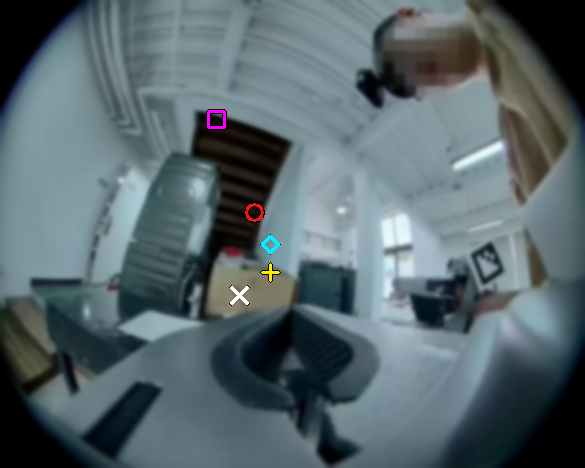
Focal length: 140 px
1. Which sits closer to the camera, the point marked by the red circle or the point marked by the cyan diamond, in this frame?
The point marked by the cyan diamond is nearer the lens.
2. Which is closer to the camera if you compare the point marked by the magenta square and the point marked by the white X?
The point marked by the white X.
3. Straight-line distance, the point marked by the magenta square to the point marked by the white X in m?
My estimate is 2.13 m.
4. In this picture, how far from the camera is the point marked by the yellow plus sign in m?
Approximately 1.42 m.
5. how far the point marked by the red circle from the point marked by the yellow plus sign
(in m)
Around 1.32 m.
